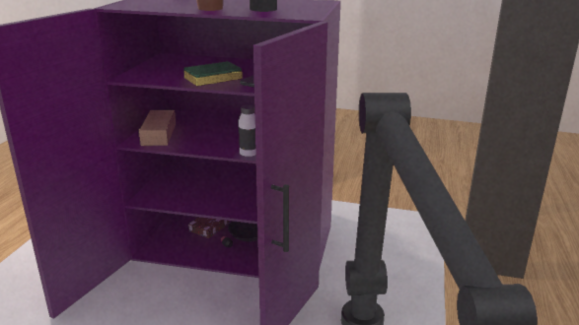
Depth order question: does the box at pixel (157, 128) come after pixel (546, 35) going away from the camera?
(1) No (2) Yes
1

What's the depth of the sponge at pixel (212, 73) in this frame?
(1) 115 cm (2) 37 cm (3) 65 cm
1

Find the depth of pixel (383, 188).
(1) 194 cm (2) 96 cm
2

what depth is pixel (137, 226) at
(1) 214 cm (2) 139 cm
2

